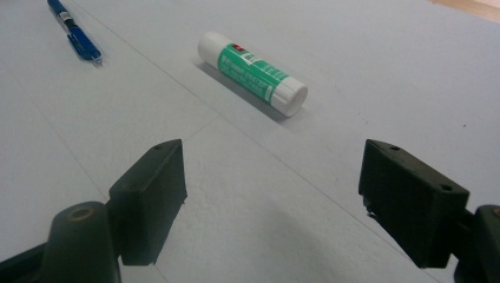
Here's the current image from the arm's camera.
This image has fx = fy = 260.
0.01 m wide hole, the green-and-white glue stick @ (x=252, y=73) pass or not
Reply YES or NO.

NO.

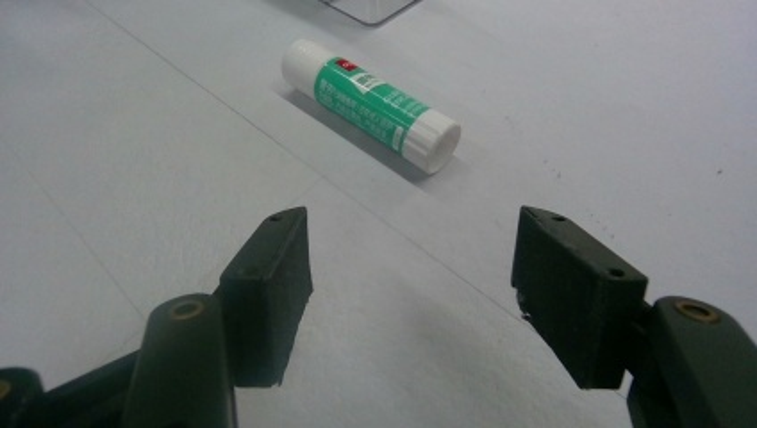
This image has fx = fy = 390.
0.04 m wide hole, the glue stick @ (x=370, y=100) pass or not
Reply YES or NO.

YES.

